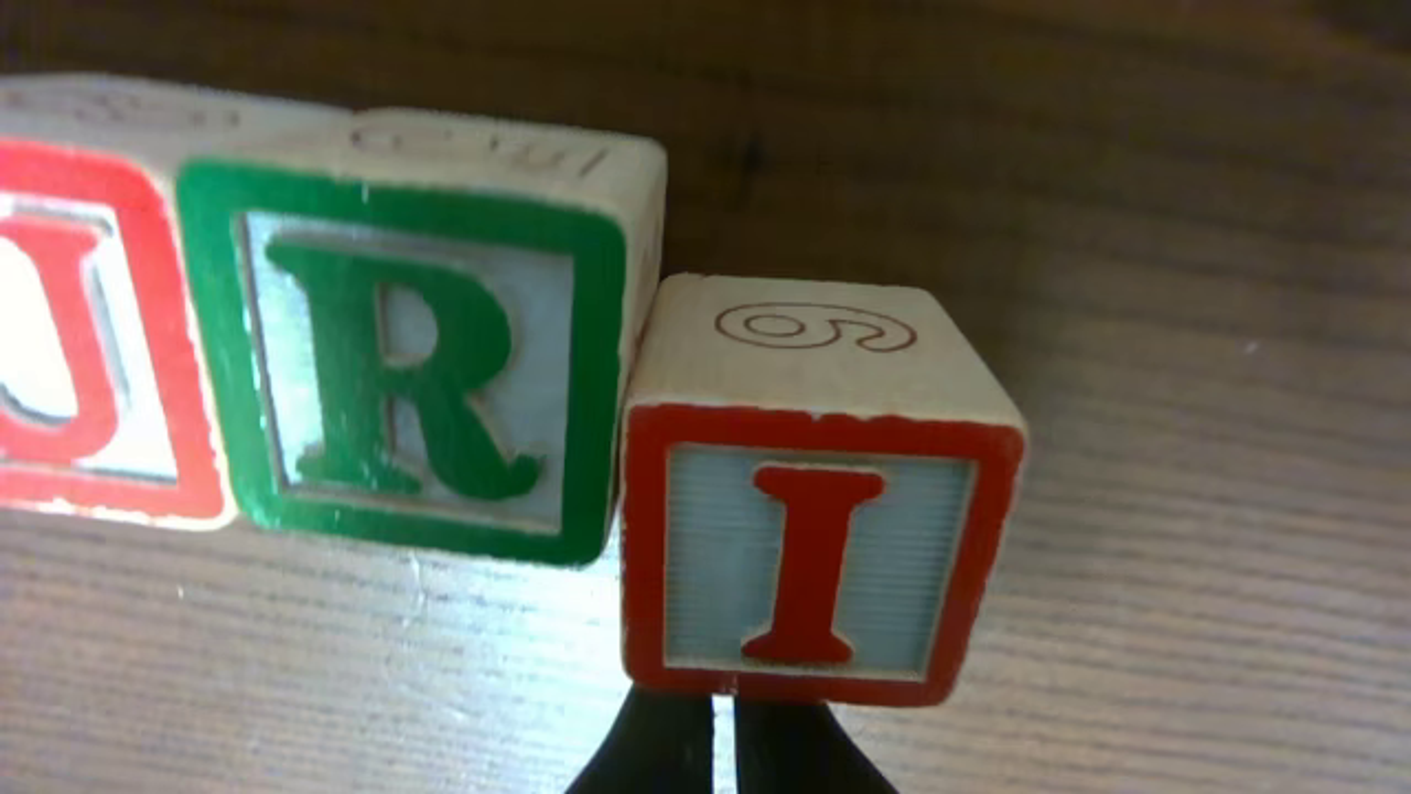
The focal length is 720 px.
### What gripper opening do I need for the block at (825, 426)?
2.9 centimetres

